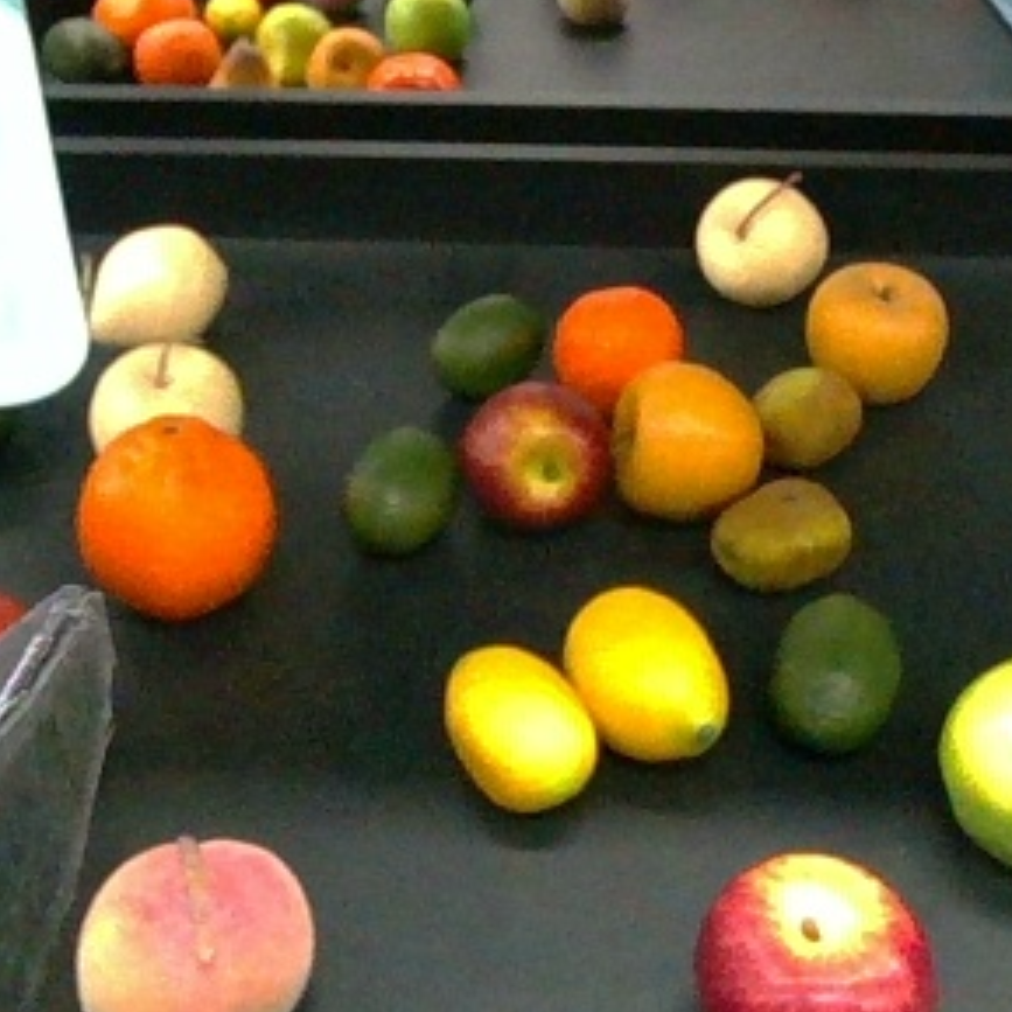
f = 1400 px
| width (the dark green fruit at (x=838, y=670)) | 0.057 m |
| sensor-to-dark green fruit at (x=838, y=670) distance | 0.616 m |
